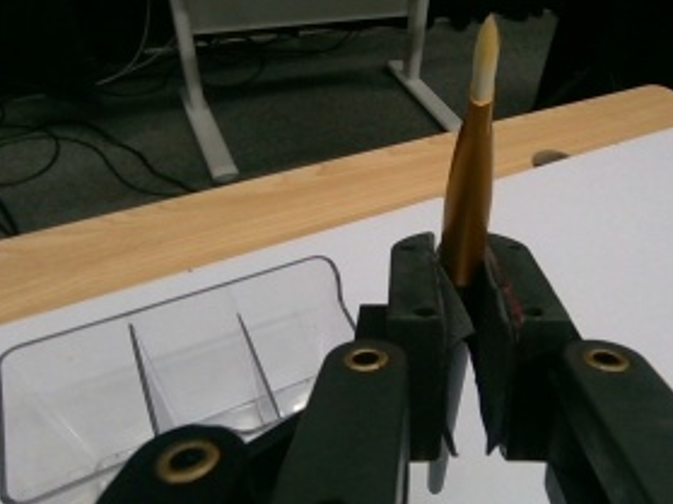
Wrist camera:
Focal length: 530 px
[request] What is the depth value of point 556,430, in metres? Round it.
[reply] 0.07 metres
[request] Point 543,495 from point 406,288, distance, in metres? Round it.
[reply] 0.23 metres
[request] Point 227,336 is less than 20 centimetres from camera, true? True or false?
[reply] false
